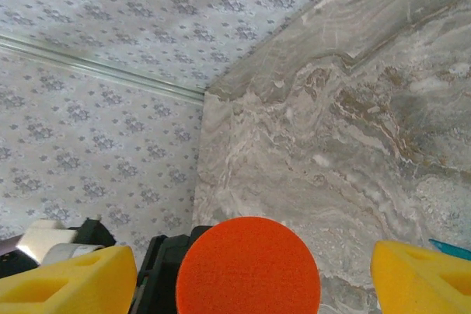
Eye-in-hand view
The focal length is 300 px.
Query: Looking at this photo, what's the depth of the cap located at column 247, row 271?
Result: about 10.3 cm
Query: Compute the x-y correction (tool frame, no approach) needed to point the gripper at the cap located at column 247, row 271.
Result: 0.2 cm left, 1.1 cm down
